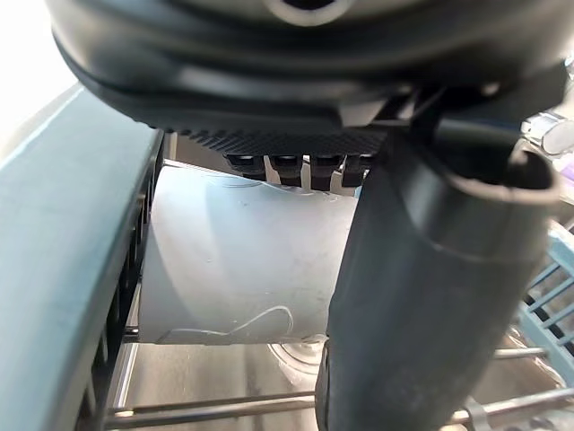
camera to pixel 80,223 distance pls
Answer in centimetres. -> It's roughly 6.8cm from the lens.
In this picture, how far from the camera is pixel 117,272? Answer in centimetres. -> That's 6.9cm.
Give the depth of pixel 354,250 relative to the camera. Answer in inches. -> About 2.5in.
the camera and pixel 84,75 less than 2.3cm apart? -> No
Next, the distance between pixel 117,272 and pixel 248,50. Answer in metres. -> ~0.061m
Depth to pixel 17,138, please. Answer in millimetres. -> I'd say 79mm.
